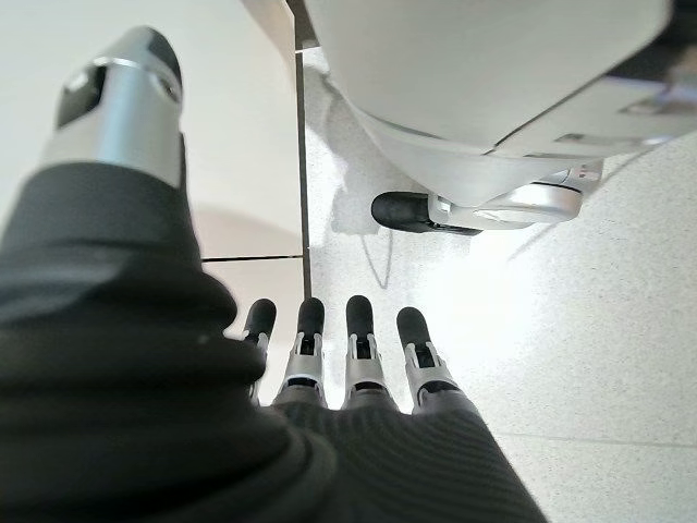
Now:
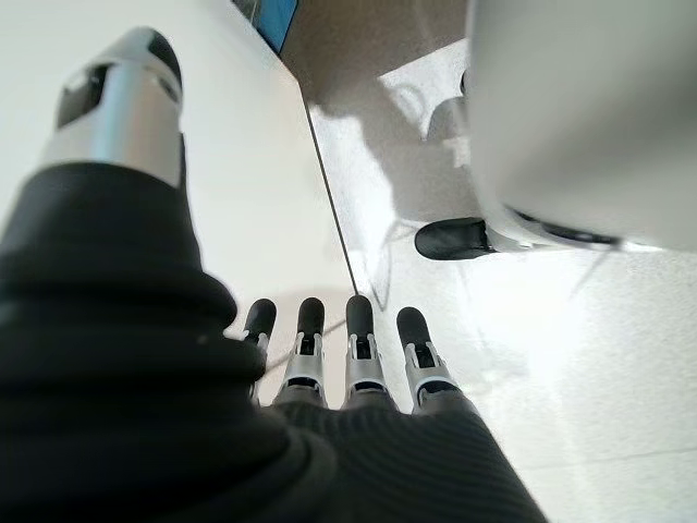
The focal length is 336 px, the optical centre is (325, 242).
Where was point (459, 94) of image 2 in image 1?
hidden
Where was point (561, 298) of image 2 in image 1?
[483, 283]
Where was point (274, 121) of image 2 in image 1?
[252, 44]
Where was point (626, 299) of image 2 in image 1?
[539, 296]
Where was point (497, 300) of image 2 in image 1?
[428, 274]
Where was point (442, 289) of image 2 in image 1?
[383, 254]
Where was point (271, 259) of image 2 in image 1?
[211, 173]
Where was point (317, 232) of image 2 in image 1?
[274, 169]
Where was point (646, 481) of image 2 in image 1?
[511, 452]
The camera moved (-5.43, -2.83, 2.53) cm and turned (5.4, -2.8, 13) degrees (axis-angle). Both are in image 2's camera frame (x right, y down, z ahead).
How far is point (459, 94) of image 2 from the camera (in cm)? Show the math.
Same point in image 1: hidden, so can't triangulate
Depth by eye ≈ 58.4 cm
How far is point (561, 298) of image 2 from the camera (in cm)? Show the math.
Same point in image 1: (483, 283)
Lens distortion: too large to triangulate
Depth by eye ≈ 54.0 cm
